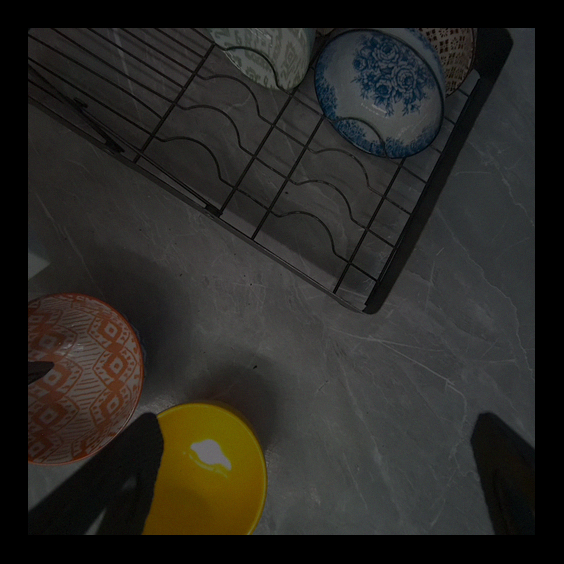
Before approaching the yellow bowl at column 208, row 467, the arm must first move 9.8 centimeters to the left and 19.2 centimeters down.
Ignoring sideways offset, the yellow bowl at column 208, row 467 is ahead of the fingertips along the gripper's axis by 10.2 centimeters.
